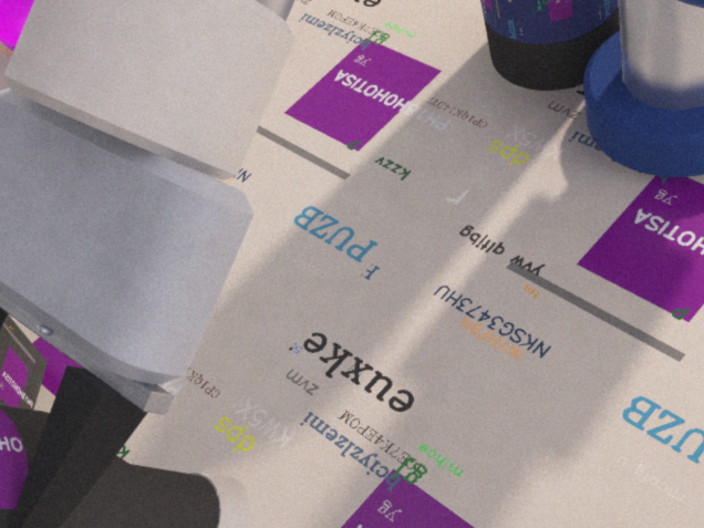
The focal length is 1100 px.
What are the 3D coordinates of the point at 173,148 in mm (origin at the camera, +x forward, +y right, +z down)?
(301, -49, -31)

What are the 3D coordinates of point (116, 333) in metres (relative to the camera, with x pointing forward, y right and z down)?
(0.291, -0.062, 0.018)

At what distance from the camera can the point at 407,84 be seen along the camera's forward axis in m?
0.751

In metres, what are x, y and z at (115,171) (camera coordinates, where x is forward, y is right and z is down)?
(0.305, -0.066, -0.026)

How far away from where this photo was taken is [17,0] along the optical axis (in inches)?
34.43

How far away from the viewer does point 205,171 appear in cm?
31.4

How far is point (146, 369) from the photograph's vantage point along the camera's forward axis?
11.53 inches

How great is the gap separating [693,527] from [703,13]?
10.33 inches

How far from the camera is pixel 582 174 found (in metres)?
0.666

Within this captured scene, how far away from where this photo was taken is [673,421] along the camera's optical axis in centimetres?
55.4

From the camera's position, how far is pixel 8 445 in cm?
32.1

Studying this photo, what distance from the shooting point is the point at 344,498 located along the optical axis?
0.570 m

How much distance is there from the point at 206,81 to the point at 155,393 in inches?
3.38

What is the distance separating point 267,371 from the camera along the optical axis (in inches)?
24.84
